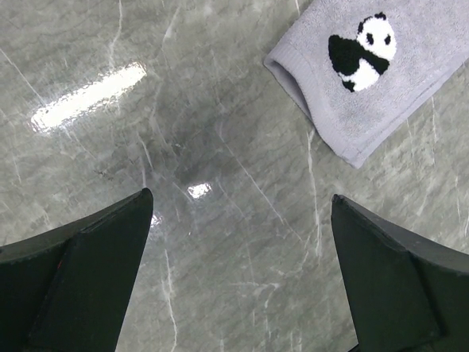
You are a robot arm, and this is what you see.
end effector approach distance the plain grey terry towel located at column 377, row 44 - 6.0 inches
required lateral move for the plain grey terry towel - right
the panda lateral position vs fingertips - right: 3.5 inches
